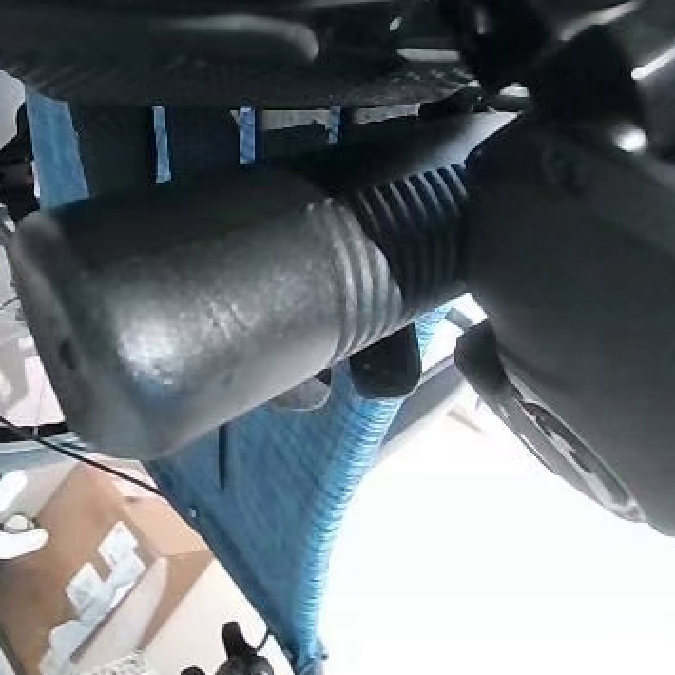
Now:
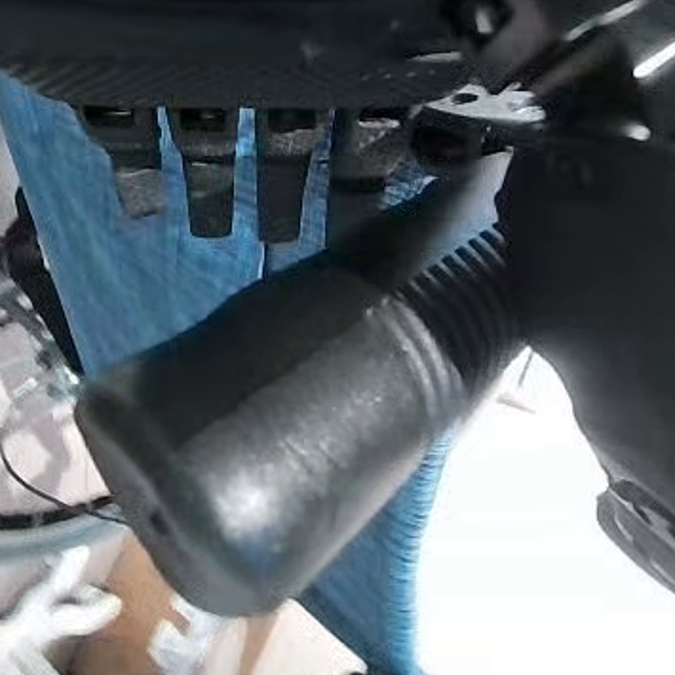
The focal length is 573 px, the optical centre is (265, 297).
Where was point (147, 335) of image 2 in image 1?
hidden
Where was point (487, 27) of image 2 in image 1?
on the gripper
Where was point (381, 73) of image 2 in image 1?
on the gripper
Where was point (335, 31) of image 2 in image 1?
on the gripper
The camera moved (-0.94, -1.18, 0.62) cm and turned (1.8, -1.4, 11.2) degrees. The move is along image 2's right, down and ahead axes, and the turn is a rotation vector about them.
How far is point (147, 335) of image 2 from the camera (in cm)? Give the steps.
In image 1: hidden, so can't triangulate
Depth ≈ 32.8 cm
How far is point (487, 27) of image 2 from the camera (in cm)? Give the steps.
In image 1: it moves with the camera, so can't triangulate
Depth ≈ 5.7 cm
